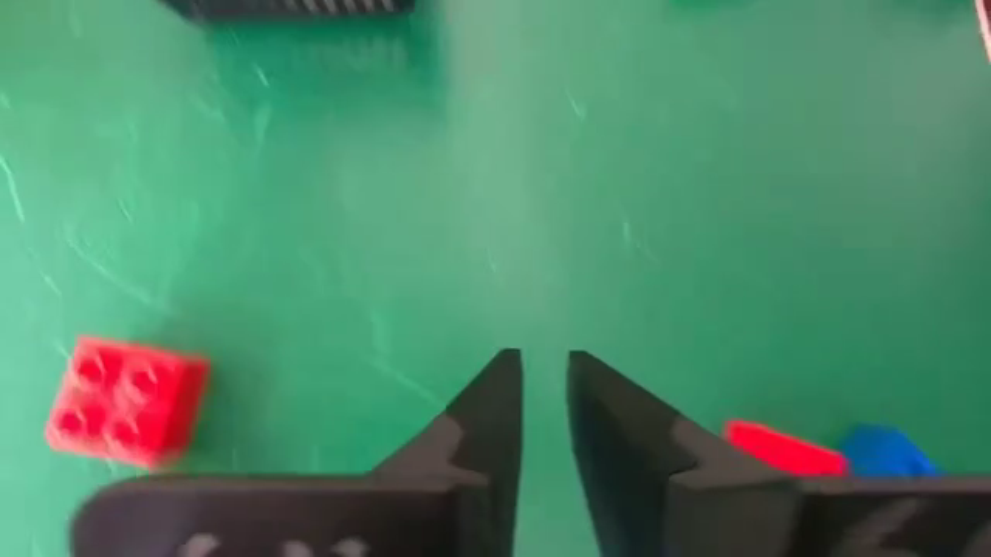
**Question:** Operator question: how far should I jog the arm left/right and up/down to center on the red block seen at column 121, row 418, in metres?
**Answer:** 0.130m to the left / 0.038m down

**Question:** Test item: indicate whether the blue block seen at column 883, row 455 is located left or right of the gripper.
**Answer:** right

**Question:** In the hand cam, gripper up or down to aim squarely at the blue block seen at column 883, row 455?
**Answer:** down

**Question:** Estimate how far from the lens the red block seen at column 121, row 418 is. (in metres)
**Answer:** approx. 0.157m

**Question:** Question for the scene: gripper goes 0.021m ahead in its facing direction — is the blue block seen at column 883, row 455 still beyond it? Answer yes or no.
**Answer:** yes

